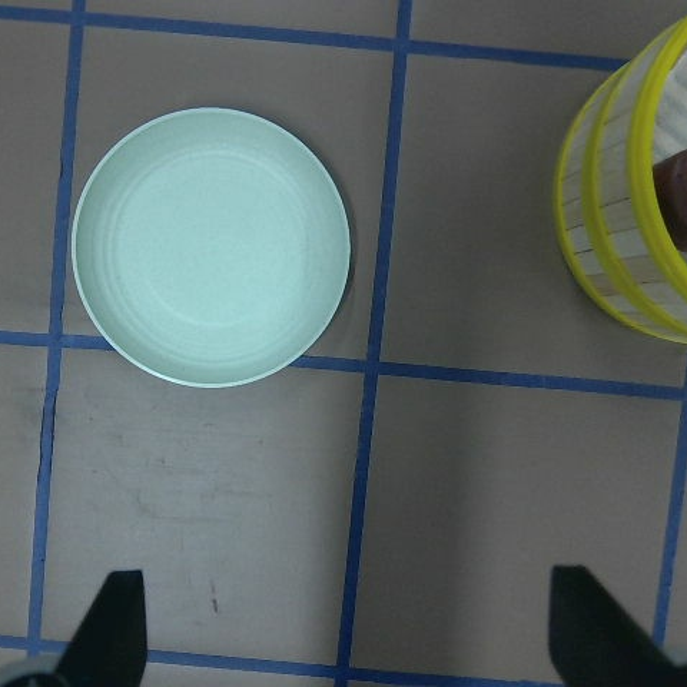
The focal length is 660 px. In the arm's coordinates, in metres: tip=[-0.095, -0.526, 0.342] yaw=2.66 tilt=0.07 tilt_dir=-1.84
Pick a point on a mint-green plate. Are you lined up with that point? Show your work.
Mint-green plate: pixel (212, 246)
Going straight down, the gripper lands at: (314, 403)
Gap right in the picture ≈ -0.077 m
Gap up in the picture ≈ 0.119 m
Picture right, in the arm's axes = (cos(yaw), sin(yaw)) = (cos(2.66), sin(2.66)) = (-0.886, 0.463)
Picture up, in the arm's axes = (-sin(yaw), cos(yaw)) = (-0.463, -0.886)
Move = gap right × picture right + gap up × picture up = -0.077 × (-0.886, 0.463) + 0.119 × (-0.463, -0.886) = (0.013, -0.141) m
Goal = tip + move = (-0.095, -0.526) + (0.013, -0.141) = (-0.082, -0.667) m
Length of the move = √(0.013² + (-0.141)²) = 0.142 m
Lined up (within 0.02 m)? 0.142 ≥ 0.02, so no
